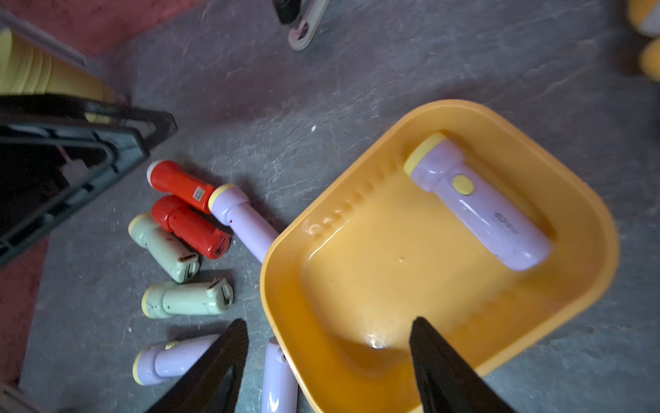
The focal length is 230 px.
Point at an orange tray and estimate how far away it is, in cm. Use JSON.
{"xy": [376, 258], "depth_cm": 24.7}
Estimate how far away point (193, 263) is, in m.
0.325
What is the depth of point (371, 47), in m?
0.291
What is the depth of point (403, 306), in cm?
23.1
